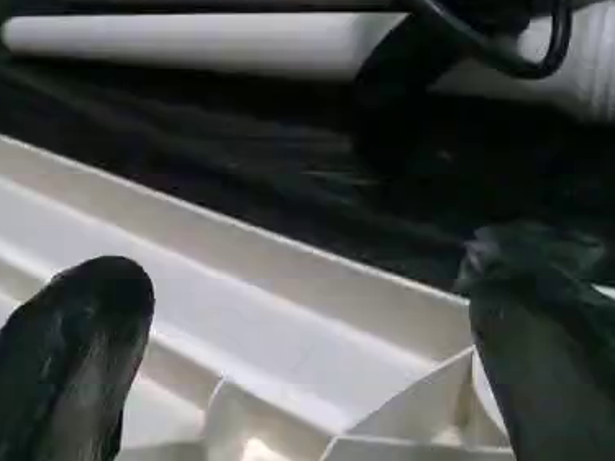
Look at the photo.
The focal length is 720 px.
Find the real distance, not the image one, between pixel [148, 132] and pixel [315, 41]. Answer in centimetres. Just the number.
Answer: 8.0
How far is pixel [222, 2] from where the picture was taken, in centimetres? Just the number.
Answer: 35.7
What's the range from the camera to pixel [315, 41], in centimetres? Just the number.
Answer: 27.9
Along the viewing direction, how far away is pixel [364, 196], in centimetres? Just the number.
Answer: 24.4
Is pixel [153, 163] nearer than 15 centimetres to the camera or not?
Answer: no
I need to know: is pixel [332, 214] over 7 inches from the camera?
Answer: yes
